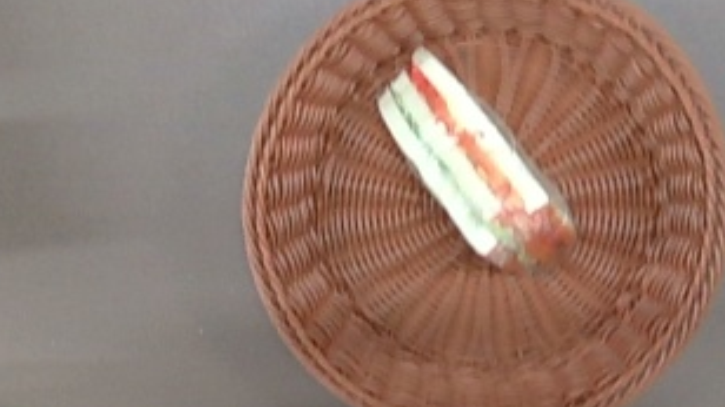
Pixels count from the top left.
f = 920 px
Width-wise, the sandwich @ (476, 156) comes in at 5 centimeters.
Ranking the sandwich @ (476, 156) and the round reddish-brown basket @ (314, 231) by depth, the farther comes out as the round reddish-brown basket.
